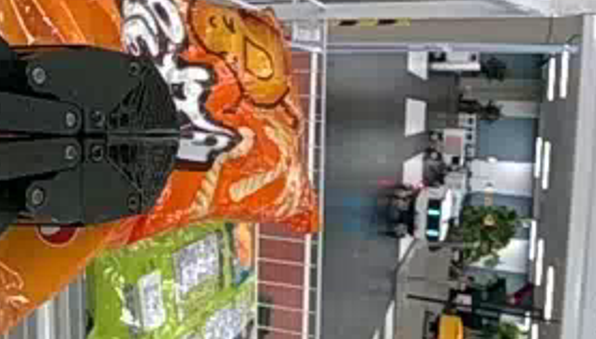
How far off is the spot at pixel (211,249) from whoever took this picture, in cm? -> The spot at pixel (211,249) sits about 40.4 cm away.
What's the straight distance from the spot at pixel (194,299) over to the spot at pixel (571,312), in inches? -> They're about 13.4 in apart.
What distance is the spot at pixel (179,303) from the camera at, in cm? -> Close to 36.8 cm.
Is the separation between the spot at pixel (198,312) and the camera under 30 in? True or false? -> True.
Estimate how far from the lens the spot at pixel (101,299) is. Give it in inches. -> Around 13.1 in.
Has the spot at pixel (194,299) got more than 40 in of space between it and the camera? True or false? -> False.
